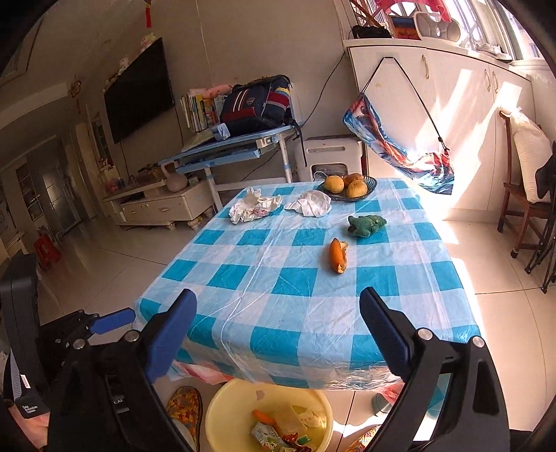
1. Between the orange peel near column 337, row 256 and point column 321, row 167, how far is it (centimetres)?
Close to 91.8 centimeters.
2. whats closer to the camera the green toy frog near column 366, row 225 or the dark bowl near column 371, row 183
The nearer one is the green toy frog.
3. Looking at this photo, is point column 253, row 90 or the orange peel near column 337, row 256 farther from where the picture was taken?
Point column 253, row 90 is farther.
4. How far does the camera sit from point column 246, row 56 (centimetres)?
103.9 centimeters, roughly.
5. Is the gap between the camera and point column 321, row 167 smaller than 140 centimeters? (yes/no)
yes
6. How far is point column 275, row 168 from where the picture was taken (centimetres)?
The camera is 139.4 centimeters from point column 275, row 168.
7. Looking at this photo, what's the depth of point column 284, row 272 (centimetres)?
31.1 centimeters, roughly.
8. Looking at this photo, what's the depth of point column 235, row 314 (centimetres)?
That's 25.1 centimeters.
